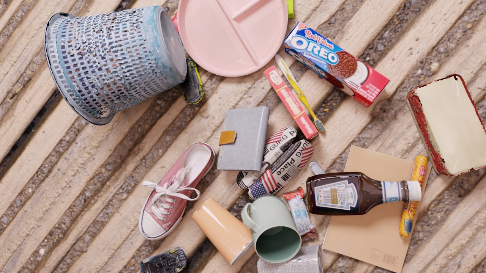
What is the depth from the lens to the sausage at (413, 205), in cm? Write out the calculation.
Opposite edges: (422, 155), (402, 238)
Actual size across the view ≈ 15.9 cm
Size in pixels = √((422 − 402)² + (238 − 155)²) = 85 px
Focal length ≈ 350 px
Distance = focal length × actual size / size in pixels = 350 × 15.9 / 85 = 65.5 cm
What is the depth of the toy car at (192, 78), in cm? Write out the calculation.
Opposite edges: (186, 59), (197, 103)
Actual size across the view ≈ 9.8 cm
Size in pixels = √((197 − 186)² + (103 − 59)²) = 45 px
Distance = focal length × actual size / size in pixels = 350 × 9.8 / 45 = 76.2 cm
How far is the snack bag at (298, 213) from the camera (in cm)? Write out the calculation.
Opposite edges: (292, 190), (313, 238)
Actual size across the view ≈ 10.3 cm
Size in pixels = √((313 − 292)² + (238 − 190)²) = 52 px
Distance = focal length × actual size / size in pixels = 350 × 10.3 / 52 = 69.3 cm
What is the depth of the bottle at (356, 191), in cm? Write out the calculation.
Opposite edges: (306, 193), (421, 193)
Actual size across the view ≈ 21.0 cm
Size in pixels = 421 − 306 = 115 px
Distance = focal length × actual size / size in pixels = 350 × 21.0 / 115 = 63.9 cm
